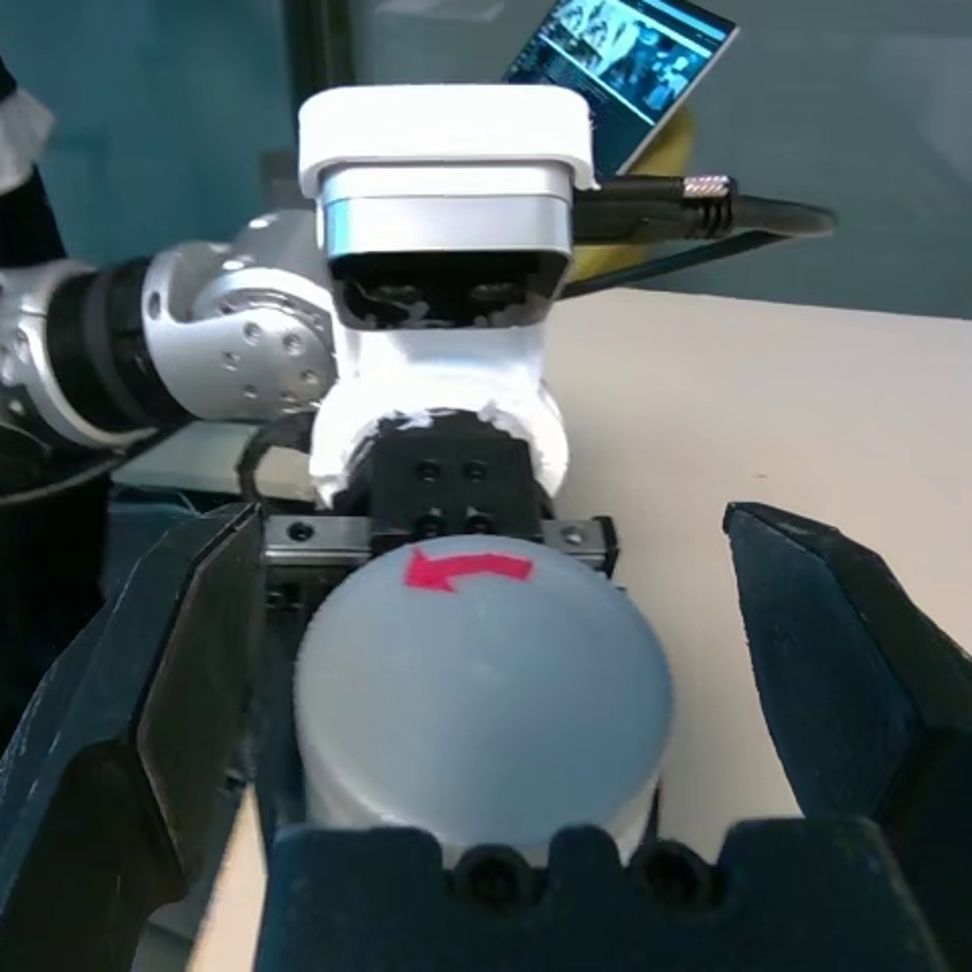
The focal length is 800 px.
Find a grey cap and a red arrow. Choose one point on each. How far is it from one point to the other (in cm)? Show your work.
Grey cap: at (487, 687), depth ≈ 10.2 cm
Red arrow: at (432, 576), depth ≈ 11.6 cm
Gap across the image ≈ 1.4 cm
Depth gap = 11.6 - 10.2 = 1.4 cm
Distance = √(gap across the image² + depth gap²) = √(1.4² + 1.4²) = 2.0 cm
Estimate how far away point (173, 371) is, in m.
0.242
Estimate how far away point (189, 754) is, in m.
0.088
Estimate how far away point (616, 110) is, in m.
0.576
